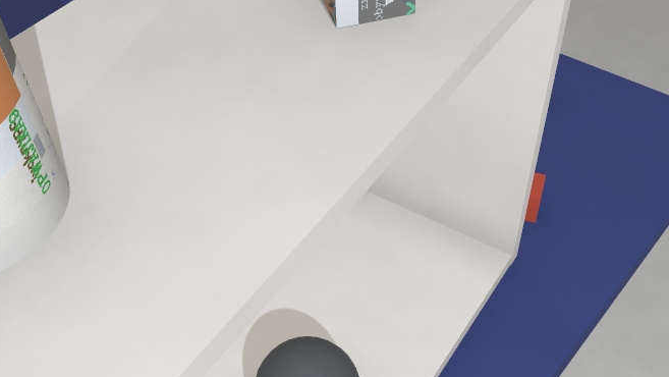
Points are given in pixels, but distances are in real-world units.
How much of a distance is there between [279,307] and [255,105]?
0.898 feet

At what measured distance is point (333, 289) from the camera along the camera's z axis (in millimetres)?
551

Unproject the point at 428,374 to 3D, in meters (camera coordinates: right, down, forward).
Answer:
(0.063, 0.126, 0.499)

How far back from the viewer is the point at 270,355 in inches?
17.72

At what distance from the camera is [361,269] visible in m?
0.564

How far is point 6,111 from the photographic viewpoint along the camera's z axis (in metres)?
0.219

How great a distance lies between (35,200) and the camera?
9.46 inches

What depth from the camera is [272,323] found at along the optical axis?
532 millimetres

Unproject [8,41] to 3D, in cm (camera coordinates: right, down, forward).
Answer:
(-10.0, -4.5, 22.4)

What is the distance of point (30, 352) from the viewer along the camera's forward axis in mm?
219

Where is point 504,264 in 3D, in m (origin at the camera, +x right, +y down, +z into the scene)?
(0.129, 0.058, 0.561)

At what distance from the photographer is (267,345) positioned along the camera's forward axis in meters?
0.519

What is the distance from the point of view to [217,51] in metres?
0.324
